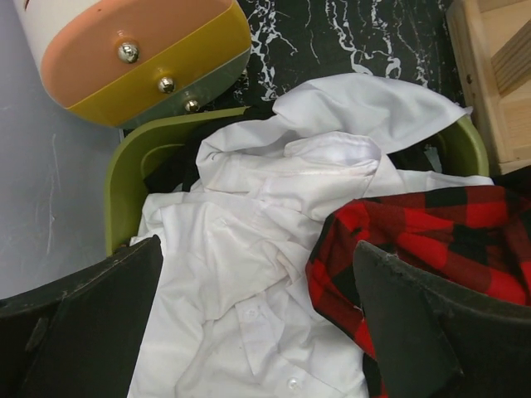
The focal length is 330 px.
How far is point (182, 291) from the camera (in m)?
0.29
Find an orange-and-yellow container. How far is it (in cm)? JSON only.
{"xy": [142, 59], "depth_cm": 33.3}
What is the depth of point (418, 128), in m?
0.29
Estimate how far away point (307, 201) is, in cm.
29.2
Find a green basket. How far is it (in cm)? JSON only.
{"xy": [133, 167], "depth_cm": 38.0}
